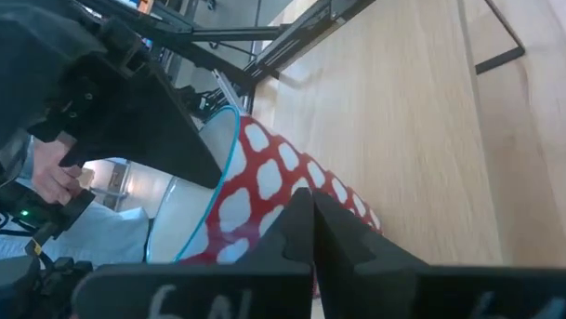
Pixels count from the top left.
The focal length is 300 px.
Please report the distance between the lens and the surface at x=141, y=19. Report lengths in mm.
644
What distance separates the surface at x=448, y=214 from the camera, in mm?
156
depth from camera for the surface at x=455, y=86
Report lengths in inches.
6.9
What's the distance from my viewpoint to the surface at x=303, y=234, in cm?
7.2
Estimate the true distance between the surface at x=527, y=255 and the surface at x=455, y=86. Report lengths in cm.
16.4
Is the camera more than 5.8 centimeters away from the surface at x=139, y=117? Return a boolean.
true
